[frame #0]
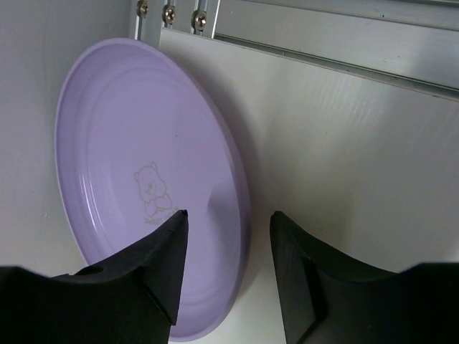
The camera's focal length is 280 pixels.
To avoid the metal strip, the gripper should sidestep left.
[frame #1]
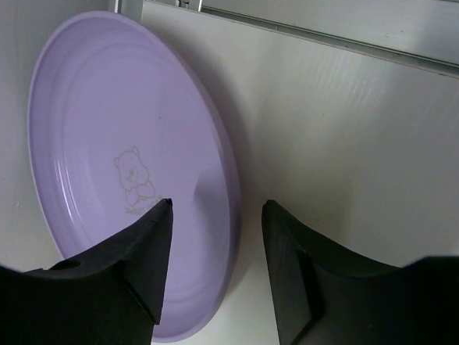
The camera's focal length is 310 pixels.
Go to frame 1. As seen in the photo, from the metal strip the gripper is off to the left.
